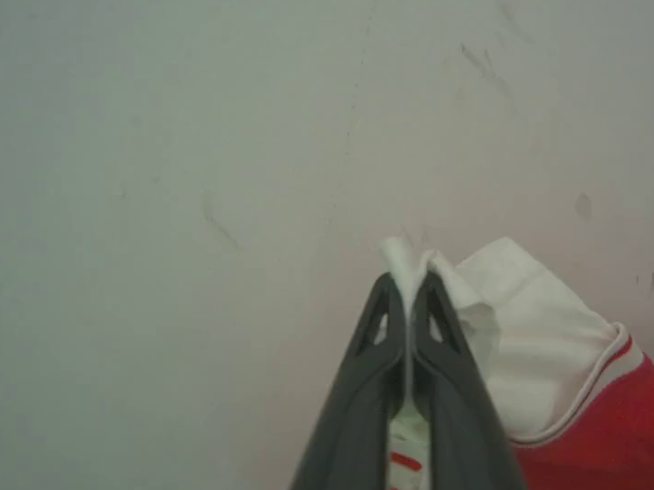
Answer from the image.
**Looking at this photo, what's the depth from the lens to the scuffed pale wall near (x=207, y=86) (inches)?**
Approximately 8.3 inches.

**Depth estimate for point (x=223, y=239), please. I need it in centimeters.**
24.5 centimeters or so.

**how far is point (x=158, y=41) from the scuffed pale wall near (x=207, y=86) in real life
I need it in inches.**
That's roughly 1.0 inches.

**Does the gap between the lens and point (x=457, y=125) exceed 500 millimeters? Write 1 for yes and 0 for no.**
0

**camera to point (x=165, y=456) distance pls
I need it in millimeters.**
Roughly 311 millimeters.

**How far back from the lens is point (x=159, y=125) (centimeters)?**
The camera is 21.8 centimeters from point (x=159, y=125).

